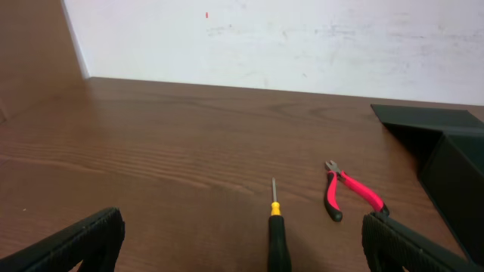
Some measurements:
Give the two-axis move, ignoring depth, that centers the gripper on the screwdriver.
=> right 3.7 centimetres and down 14.5 centimetres
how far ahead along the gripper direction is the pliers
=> 22.2 centimetres
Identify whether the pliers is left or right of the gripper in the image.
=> right
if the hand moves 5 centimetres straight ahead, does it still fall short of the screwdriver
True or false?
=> true
